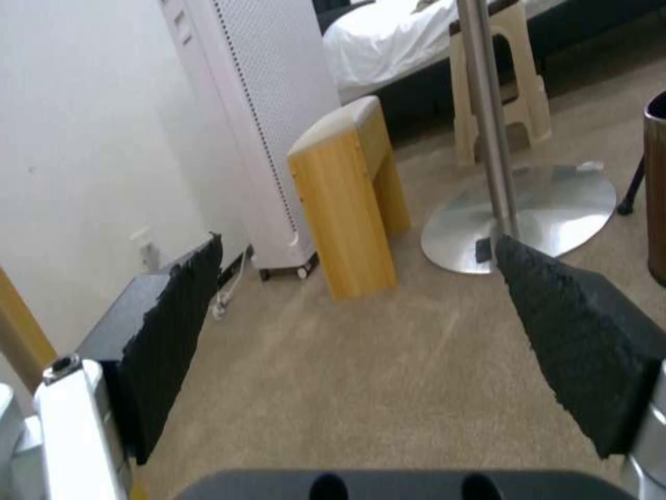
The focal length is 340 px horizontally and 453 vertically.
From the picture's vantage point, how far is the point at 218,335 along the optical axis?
1340 mm

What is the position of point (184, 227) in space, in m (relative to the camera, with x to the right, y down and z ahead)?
(-0.721, -0.070, 1.609)

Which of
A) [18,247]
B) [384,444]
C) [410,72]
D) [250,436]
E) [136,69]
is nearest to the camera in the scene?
[384,444]

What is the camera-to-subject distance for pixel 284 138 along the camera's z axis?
1302 mm

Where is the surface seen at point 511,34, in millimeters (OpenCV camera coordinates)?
(712, -636, 1325)

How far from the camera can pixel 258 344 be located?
1153 mm

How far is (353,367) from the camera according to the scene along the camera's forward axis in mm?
862

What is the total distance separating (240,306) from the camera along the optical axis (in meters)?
1.46

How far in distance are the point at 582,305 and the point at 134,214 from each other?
164.3 centimetres

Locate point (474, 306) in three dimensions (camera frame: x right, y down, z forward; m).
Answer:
(0.352, 0.112, 0.835)

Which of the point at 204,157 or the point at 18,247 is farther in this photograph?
the point at 204,157

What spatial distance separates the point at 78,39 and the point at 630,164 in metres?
1.98

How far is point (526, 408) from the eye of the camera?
0.59 m

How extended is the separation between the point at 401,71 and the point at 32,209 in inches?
74.54

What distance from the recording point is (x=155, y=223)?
59.10 inches

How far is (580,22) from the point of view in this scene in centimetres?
160.5

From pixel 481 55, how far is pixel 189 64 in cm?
101.9

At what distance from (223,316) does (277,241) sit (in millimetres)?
360

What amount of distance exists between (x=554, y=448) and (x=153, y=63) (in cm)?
177.9

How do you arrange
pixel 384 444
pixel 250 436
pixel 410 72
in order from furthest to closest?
pixel 410 72
pixel 250 436
pixel 384 444

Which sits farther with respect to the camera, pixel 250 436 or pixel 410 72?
pixel 410 72

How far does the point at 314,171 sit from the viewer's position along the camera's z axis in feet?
3.32
